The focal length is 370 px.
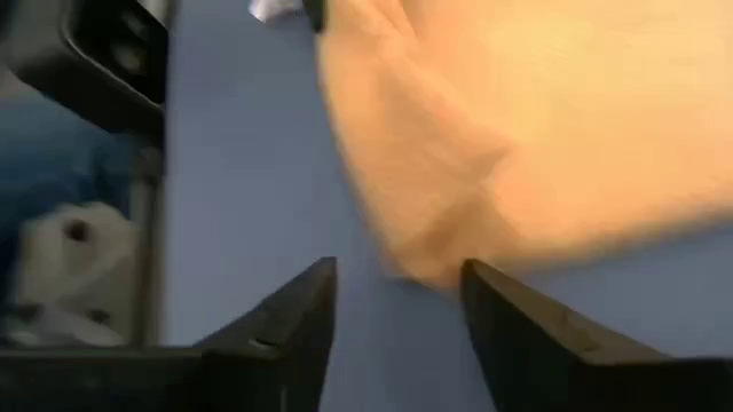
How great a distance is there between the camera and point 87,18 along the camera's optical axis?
0.131m

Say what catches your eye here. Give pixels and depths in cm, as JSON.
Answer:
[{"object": "towel", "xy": [515, 127], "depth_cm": 12.9}]

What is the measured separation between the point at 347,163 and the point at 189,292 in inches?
2.98

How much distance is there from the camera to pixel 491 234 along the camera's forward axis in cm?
12.0

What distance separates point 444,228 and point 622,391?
0.077 meters

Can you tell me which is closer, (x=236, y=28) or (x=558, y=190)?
(x=558, y=190)

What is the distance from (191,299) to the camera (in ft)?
0.444

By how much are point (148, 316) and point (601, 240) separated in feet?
0.528

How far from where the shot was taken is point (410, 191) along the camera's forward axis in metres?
0.130

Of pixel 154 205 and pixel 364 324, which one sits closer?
pixel 364 324

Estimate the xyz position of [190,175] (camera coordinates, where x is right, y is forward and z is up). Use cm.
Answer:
(-7.3, 15.2, 1.3)

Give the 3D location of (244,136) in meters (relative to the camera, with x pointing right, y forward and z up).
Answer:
(-0.051, 0.153, 0.029)

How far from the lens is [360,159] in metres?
0.137

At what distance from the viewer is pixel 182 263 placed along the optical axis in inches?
5.53

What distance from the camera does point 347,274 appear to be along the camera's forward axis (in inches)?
5.03

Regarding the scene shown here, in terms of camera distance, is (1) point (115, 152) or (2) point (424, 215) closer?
(2) point (424, 215)

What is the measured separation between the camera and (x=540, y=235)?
0.115m

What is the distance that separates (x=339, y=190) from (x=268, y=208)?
0.028m
